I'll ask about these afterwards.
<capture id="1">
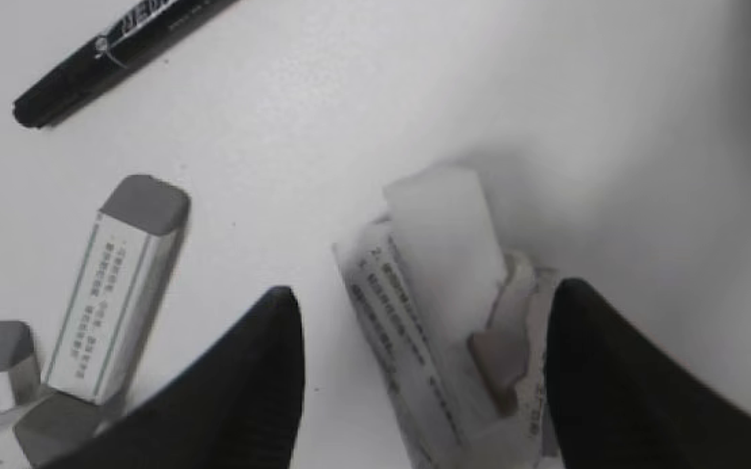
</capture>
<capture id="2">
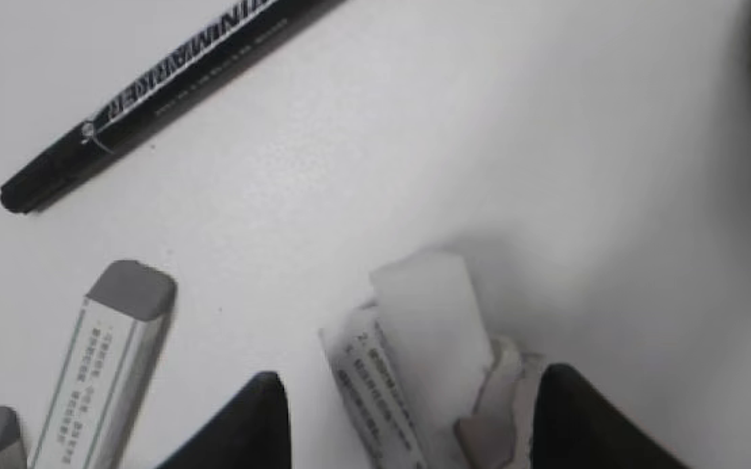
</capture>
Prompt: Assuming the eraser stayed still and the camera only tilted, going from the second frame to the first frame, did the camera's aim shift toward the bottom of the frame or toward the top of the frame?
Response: toward the bottom of the frame

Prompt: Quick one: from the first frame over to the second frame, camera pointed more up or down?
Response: up

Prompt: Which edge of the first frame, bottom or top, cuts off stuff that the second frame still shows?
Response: top

